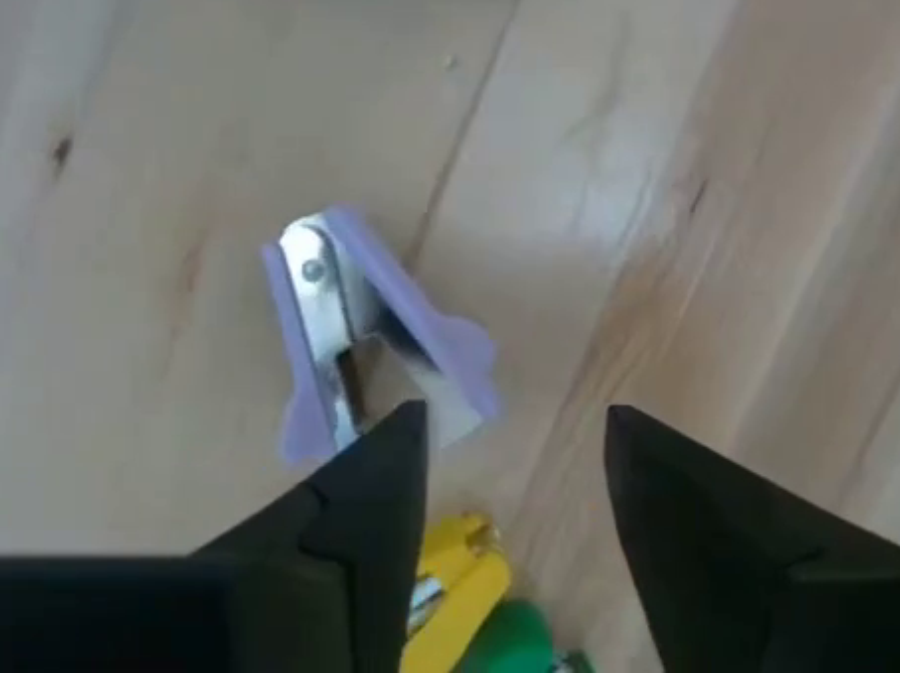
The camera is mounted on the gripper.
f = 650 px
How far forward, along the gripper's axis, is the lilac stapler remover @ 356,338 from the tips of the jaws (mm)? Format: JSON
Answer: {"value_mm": 33}
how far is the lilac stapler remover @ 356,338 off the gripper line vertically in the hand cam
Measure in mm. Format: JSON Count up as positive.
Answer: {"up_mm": 3}
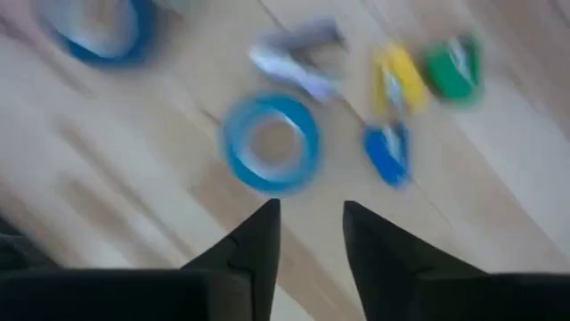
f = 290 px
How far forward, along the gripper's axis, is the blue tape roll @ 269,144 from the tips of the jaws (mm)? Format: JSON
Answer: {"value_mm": 100}
